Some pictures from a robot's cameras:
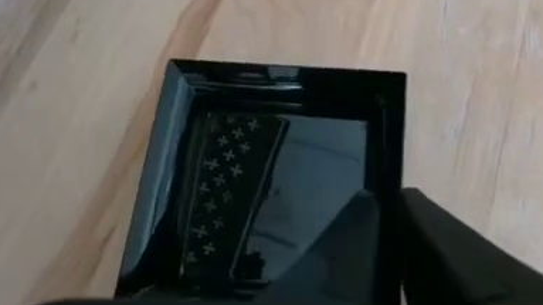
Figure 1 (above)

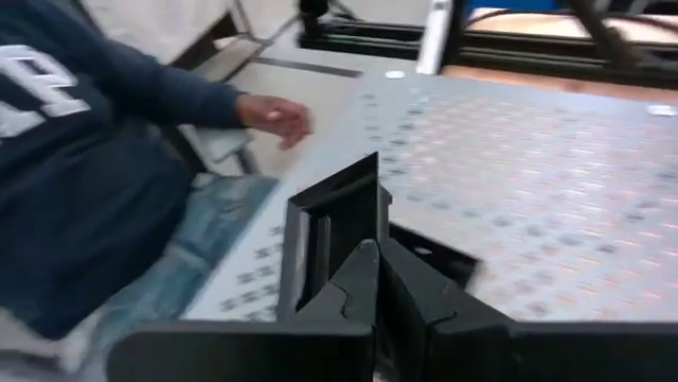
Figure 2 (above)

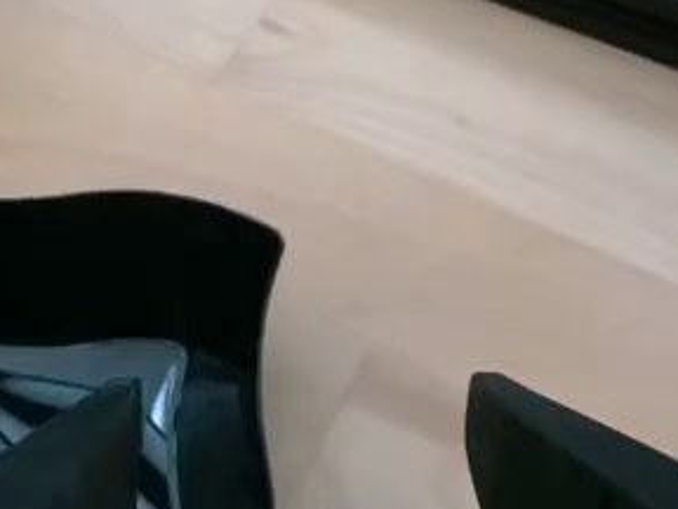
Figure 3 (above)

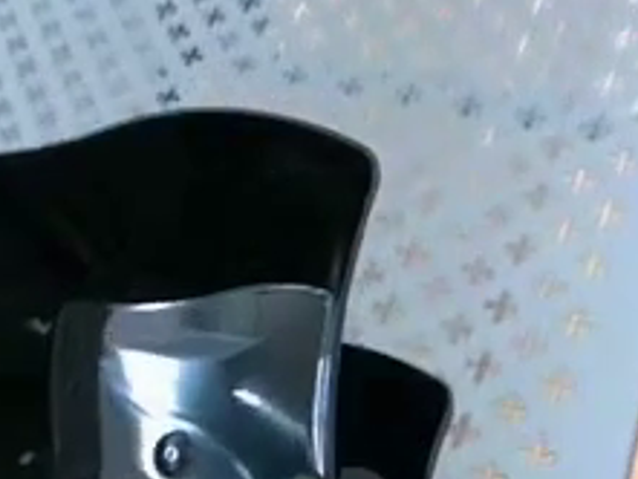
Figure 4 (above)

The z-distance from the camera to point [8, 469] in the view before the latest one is 2.8 inches.
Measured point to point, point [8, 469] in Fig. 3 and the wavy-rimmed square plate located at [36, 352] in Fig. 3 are 3.9 inches apart.
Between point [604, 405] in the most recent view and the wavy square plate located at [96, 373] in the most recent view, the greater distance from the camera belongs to point [604, 405] in the most recent view.
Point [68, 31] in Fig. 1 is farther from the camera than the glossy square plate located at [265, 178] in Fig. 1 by 1.2 inches.
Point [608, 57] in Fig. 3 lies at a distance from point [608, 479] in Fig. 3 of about 6.6 inches.
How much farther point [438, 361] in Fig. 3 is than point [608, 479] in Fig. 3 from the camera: 3.8 inches.
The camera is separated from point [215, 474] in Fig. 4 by 5.6 inches.
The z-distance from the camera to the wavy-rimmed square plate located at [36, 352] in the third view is 6.4 inches.
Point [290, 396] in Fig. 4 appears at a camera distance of 5.7 inches.
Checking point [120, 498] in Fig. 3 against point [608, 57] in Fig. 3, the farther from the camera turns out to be point [608, 57] in Fig. 3.
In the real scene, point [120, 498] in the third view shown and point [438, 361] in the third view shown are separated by 3.9 inches, point to point.
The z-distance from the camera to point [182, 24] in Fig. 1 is 5.9 inches.
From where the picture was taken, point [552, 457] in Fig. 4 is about 7.7 inches away.
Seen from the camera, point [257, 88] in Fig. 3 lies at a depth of 8.2 inches.
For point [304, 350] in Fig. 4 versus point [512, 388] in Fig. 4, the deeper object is point [512, 388] in Fig. 4.
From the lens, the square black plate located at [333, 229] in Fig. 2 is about 5.5 inches away.
